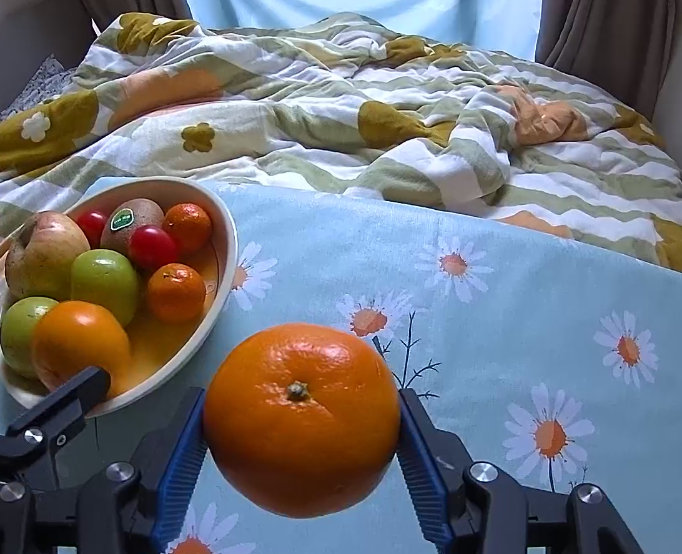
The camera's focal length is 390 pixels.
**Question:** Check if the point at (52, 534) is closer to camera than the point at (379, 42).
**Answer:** Yes.

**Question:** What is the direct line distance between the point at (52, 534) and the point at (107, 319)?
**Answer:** 14.5 centimetres.

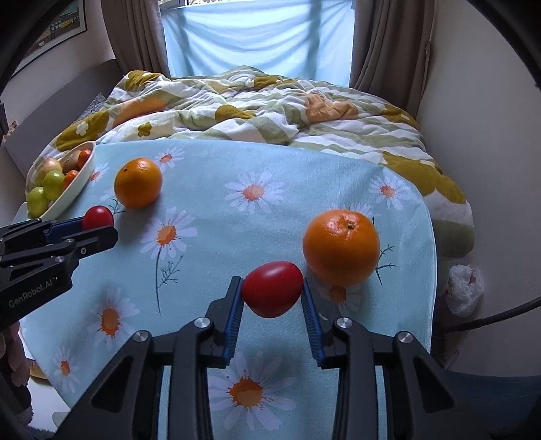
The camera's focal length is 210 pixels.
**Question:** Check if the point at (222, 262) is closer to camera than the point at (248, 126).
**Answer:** Yes.

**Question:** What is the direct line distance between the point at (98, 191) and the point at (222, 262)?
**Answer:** 23.7 centimetres.

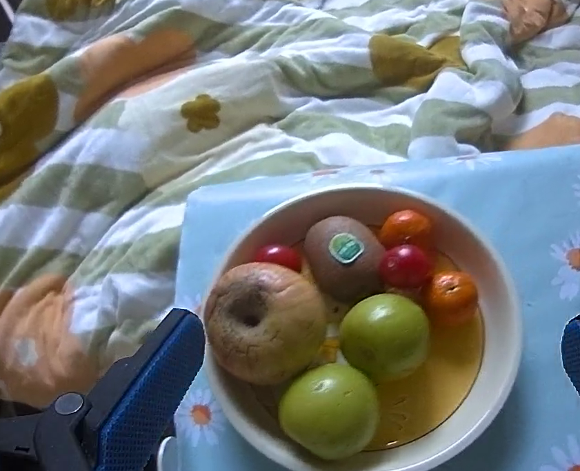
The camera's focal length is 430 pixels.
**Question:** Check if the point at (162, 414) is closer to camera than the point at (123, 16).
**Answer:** Yes.

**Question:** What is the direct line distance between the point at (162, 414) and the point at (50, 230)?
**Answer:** 61.3 centimetres.

